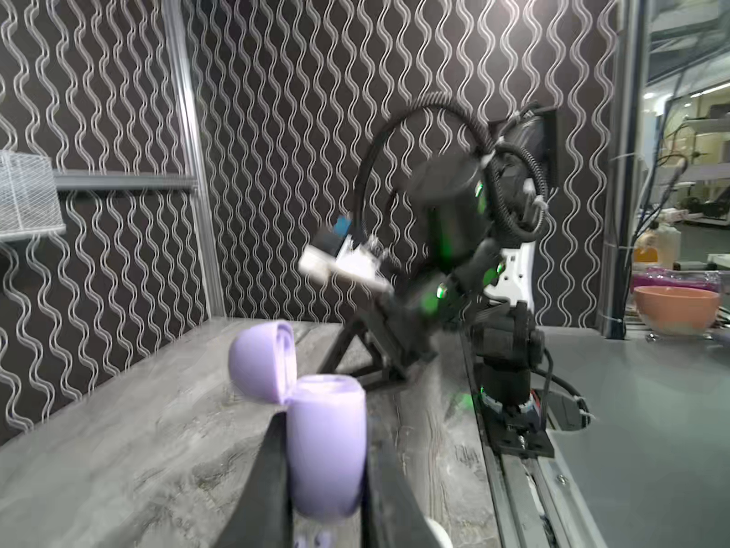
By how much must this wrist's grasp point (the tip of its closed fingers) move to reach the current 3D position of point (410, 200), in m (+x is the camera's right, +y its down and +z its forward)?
(0.048, -0.102, 0.156)

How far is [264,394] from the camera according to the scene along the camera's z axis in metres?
0.08

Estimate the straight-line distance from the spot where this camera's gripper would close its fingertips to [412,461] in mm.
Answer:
372

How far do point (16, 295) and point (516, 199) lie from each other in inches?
31.03

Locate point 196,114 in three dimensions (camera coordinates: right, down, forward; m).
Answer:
(-0.498, -0.439, 0.827)

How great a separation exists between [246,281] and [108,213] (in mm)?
392

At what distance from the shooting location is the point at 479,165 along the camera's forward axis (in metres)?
0.25

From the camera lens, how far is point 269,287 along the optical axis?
911 mm

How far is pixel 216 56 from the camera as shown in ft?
2.53

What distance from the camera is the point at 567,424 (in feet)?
1.56

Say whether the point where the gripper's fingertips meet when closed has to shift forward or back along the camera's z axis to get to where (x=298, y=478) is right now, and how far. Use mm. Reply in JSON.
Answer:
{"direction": "back", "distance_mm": 25}

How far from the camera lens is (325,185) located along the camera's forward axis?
0.79 meters

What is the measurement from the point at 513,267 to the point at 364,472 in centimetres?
44.2

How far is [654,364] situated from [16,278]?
113.8cm

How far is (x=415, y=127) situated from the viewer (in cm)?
70.8

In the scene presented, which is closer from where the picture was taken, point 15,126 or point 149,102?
point 15,126

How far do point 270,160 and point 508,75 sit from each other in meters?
0.59

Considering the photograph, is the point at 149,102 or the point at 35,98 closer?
the point at 35,98

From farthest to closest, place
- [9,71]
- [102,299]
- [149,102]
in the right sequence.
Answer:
[149,102]
[102,299]
[9,71]

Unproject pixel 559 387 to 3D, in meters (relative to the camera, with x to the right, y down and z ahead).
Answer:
(0.308, 0.169, 0.545)

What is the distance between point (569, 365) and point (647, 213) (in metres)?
0.32

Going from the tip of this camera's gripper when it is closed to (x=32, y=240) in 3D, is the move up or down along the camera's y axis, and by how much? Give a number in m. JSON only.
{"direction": "up", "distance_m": 0.101}

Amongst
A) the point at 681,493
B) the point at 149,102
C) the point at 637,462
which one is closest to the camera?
the point at 681,493

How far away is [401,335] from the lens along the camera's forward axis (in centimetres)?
25.2

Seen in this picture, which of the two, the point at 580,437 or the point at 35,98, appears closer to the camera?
the point at 580,437

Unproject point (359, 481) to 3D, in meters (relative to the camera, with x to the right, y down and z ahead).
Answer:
(-0.002, 0.045, 0.074)

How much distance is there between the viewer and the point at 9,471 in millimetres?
391
